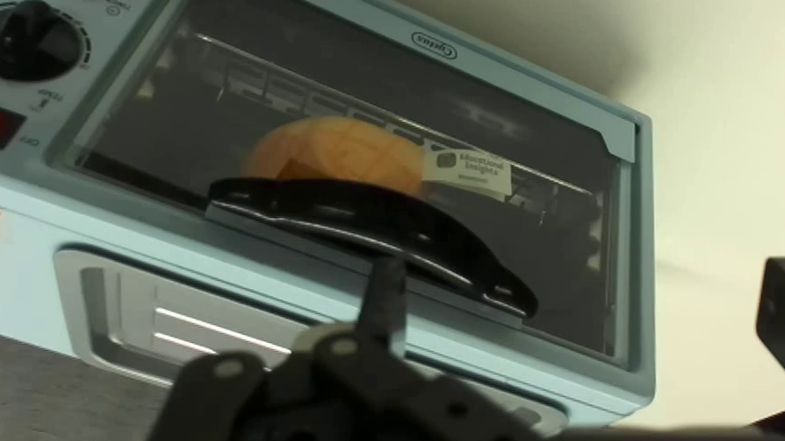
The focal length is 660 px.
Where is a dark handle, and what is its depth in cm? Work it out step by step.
Position in the image: (355, 213)
Edge pixels: (231, 179), (508, 271)
Apparent size = √((508 − 231)² + (271 − 179)²) = 292 px
Actual size ≈ 11.6 cm
Depth = focal length × actual size ÷ apparent size = 660 × 11.6 ÷ 292 = 26.2 cm
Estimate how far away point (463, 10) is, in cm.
38.9
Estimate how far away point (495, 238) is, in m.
0.312
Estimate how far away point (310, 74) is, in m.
0.319
